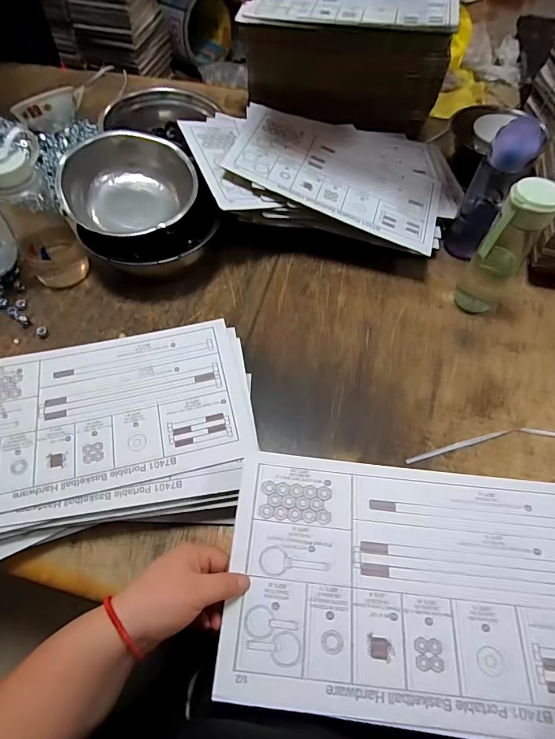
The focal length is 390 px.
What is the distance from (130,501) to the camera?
0.444 metres

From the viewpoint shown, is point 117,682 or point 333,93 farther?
point 333,93

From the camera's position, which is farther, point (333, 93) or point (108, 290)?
point (333, 93)

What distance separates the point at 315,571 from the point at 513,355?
1.631ft

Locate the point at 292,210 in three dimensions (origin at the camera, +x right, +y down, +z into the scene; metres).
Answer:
(0.025, -0.269, 0.708)

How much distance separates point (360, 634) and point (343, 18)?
3.252 ft

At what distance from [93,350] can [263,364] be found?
0.815 ft

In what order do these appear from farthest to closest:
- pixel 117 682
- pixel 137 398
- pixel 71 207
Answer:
1. pixel 71 207
2. pixel 137 398
3. pixel 117 682

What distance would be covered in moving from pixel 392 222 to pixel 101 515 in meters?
0.653

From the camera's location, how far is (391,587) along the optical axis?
36.0cm

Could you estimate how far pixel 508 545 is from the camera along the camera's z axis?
15.18 inches

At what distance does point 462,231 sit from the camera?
76.2 cm

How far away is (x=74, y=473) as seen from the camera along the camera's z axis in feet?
1.502

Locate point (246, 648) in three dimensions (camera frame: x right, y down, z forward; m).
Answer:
(-0.027, 0.246, 0.324)

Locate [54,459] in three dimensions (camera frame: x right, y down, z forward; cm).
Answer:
(-27.1, 11.2, 46.8)

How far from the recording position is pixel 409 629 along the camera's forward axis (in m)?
0.341

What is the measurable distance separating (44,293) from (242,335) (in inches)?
14.35

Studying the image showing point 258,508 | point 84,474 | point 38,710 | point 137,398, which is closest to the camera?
point 38,710

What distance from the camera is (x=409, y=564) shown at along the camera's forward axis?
0.372 m

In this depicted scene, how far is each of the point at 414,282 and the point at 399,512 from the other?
47.6 centimetres

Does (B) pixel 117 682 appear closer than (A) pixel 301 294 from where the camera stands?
Yes

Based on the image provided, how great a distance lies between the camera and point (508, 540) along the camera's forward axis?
15.29 inches

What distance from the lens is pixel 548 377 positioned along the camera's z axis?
62.7 cm
